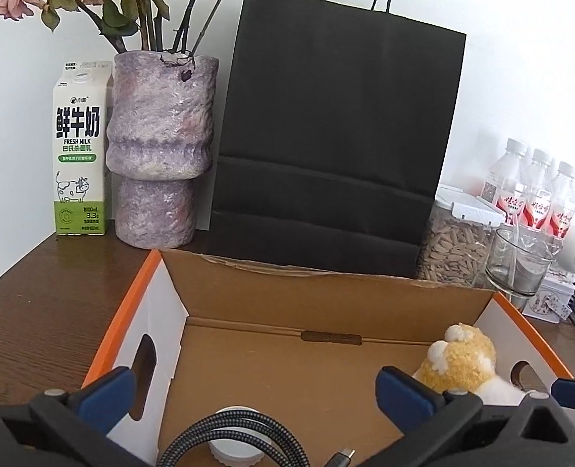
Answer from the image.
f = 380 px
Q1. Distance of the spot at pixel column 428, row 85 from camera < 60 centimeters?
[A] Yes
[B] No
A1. [A] Yes

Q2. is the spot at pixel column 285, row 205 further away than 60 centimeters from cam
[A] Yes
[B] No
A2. [B] No

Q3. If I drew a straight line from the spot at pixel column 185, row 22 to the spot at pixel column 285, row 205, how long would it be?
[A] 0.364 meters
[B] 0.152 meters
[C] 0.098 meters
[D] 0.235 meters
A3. [D] 0.235 meters

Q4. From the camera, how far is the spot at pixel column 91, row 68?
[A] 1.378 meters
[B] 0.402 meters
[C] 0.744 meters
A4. [B] 0.402 meters

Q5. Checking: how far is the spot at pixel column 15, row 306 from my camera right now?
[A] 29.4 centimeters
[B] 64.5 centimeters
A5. [A] 29.4 centimeters

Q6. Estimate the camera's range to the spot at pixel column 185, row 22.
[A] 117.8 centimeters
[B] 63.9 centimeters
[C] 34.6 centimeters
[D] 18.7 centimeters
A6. [C] 34.6 centimeters

